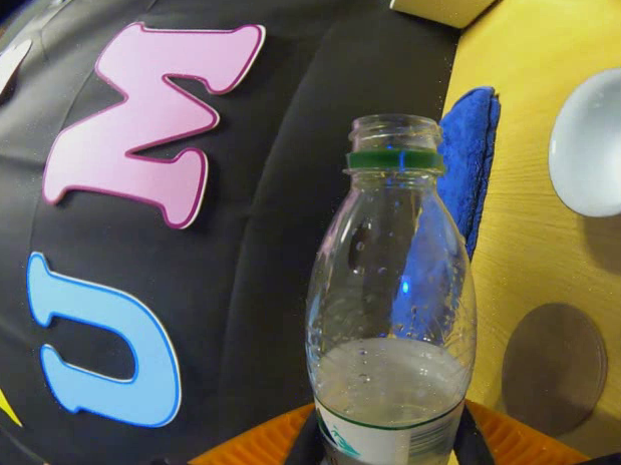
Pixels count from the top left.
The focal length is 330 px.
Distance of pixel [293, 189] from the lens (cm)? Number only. 43
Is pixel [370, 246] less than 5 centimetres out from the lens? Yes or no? No.
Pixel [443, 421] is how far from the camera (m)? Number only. 0.08
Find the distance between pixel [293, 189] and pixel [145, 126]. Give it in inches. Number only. 10
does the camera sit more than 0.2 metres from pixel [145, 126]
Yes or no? Yes.
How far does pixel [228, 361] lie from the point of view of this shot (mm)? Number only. 434
